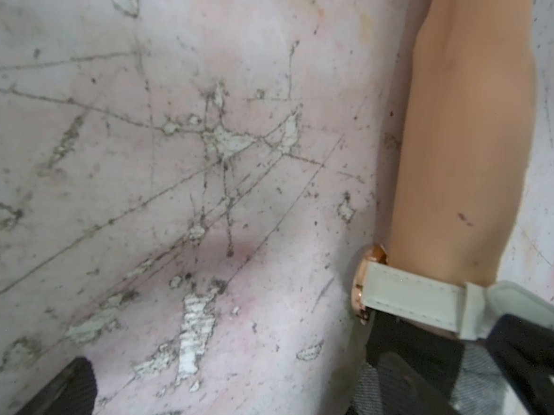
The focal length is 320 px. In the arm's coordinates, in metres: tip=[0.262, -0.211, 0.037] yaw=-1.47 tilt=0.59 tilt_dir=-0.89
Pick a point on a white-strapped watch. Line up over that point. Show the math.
White-strapped watch: at (463, 312)
Where the gripper would land: (204, 334)
Gap right in the picture ~ 0.078 m
Gap up in the picture ~ 0.009 m
Picture right, in the arm's axes = (cos(yaw), sin(yaw)) = (cos(-1.47), sin(-1.47)) = (0.101, -0.995)
Picture up, in the arm's axes = (-sin(yaw), cos(yaw)) = (0.995, 0.101)
Move = gap right * picture right + gap up * picture up = 0.078 * (0.101, -0.995) + 0.009 * (0.995, 0.101) = (0.017, -0.077) m
Target = tip + move = (0.262, -0.211) + (0.017, -0.077) = (0.279, -0.288) m
Length of the move = sqrt(0.017**2 + (-0.077)**2) = 0.079 m
Lined up before moving (within 0.02 m)? 0.079 >= 0.02, so no
